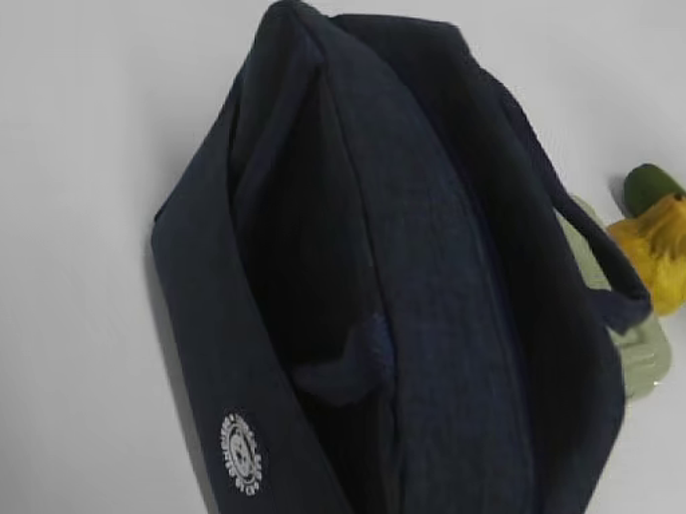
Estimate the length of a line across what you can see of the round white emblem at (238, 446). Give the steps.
Real span ≈ 3.7 cm
Edge pixels: (227, 414), (254, 494)
Span in pixels = √((254 - 227)² + (494 - 414)²) = 84 px
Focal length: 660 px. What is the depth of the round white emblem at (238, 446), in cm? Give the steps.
Depth = focal length × real span / span in pixels = 660 × 3.7 / 84 = 29.1 cm
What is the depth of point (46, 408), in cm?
33.3
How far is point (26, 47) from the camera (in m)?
0.428
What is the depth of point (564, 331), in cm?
24.0
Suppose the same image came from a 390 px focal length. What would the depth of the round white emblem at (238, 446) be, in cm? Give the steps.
Depth = focal length × real span / span in pixels = 390 × 3.7 / 84 = 17.2 cm
